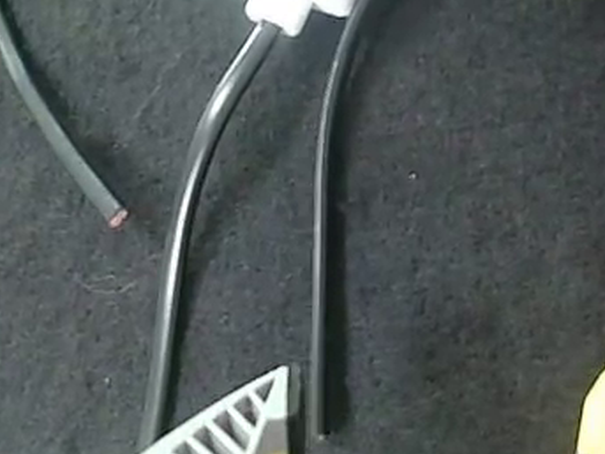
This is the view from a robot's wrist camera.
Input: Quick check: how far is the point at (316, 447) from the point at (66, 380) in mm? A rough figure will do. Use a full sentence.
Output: distance from the point at (316, 447) to the point at (66, 380) is roughly 59 mm
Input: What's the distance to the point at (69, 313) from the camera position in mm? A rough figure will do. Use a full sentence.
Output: The point at (69, 313) has a depth from the camera of 175 mm.
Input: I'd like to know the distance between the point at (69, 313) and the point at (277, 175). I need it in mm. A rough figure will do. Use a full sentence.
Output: A straight line from the point at (69, 313) to the point at (277, 175) would be 55 mm long.
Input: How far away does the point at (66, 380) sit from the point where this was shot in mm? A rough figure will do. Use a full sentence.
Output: From the viewpoint of this photo, the point at (66, 380) is 172 mm away.
